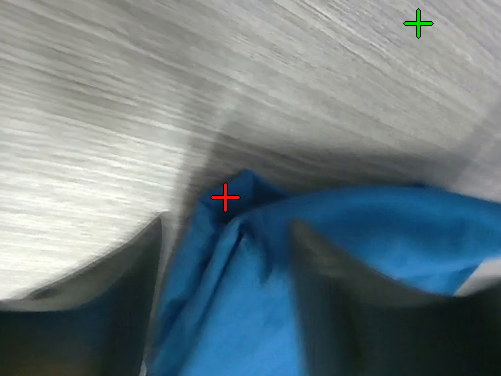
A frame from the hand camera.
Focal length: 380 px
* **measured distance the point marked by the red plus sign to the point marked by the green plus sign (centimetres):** 13
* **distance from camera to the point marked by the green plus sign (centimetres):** 18
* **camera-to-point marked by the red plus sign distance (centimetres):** 20
